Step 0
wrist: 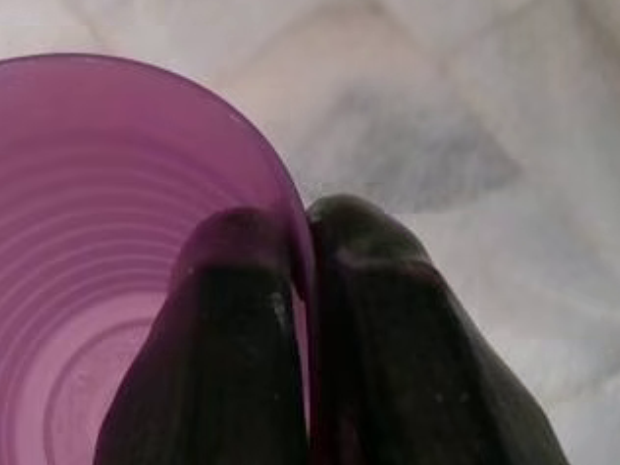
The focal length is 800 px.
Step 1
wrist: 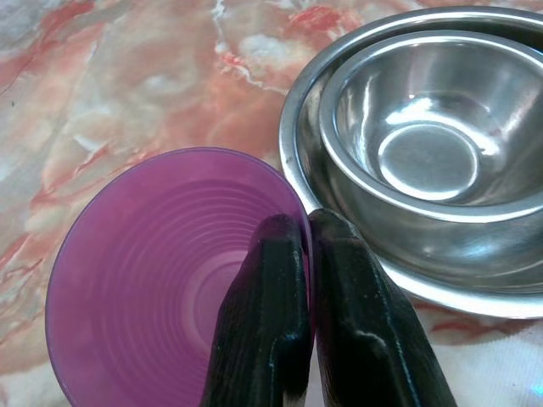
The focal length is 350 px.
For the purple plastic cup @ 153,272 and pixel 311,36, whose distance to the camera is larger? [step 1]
pixel 311,36
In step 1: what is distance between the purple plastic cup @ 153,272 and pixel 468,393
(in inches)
5.6
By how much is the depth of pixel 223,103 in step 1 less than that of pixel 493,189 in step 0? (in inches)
20.4
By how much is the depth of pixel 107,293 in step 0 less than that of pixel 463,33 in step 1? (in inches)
1.7
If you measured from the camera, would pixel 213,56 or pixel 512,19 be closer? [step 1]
pixel 512,19
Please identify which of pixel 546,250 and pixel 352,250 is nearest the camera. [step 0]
pixel 352,250
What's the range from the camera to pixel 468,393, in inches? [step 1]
5.7
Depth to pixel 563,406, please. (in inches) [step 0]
28.1
